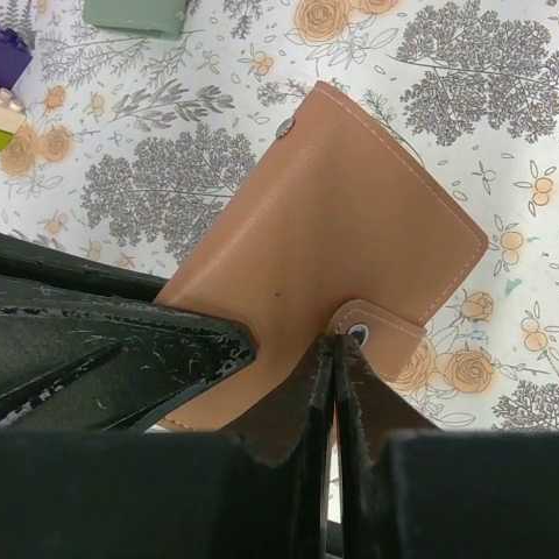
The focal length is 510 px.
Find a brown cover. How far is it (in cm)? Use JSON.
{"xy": [341, 245], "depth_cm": 14.0}
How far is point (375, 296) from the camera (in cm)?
15.0
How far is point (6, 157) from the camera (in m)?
0.425
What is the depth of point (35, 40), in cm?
41.7
